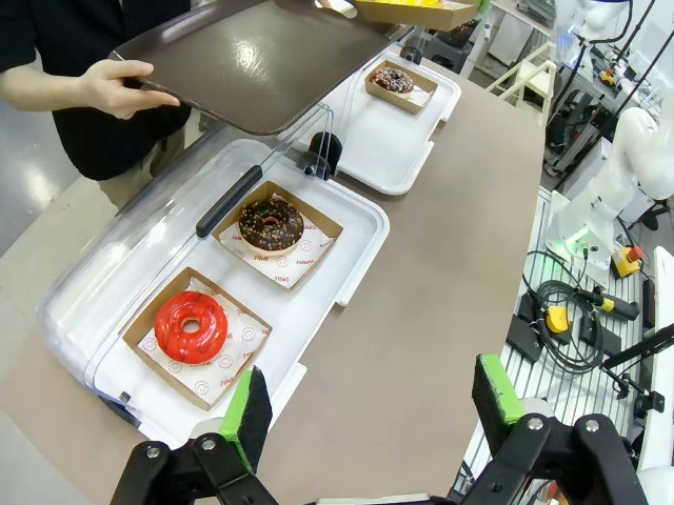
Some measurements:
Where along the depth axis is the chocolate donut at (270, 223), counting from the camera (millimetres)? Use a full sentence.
The chocolate donut at (270, 223) sits 528 mm from the camera.
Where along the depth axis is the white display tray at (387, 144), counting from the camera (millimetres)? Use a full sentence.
The white display tray at (387, 144) sits 699 mm from the camera.
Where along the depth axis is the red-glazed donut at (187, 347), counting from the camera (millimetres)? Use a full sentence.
The red-glazed donut at (187, 347) sits 418 mm from the camera.
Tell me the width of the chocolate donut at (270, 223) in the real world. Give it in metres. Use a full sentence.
The breadth of the chocolate donut at (270, 223) is about 0.089 m.
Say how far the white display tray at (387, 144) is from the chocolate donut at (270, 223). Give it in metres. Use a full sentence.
The vector from the white display tray at (387, 144) to the chocolate donut at (270, 223) has a length of 0.305 m.
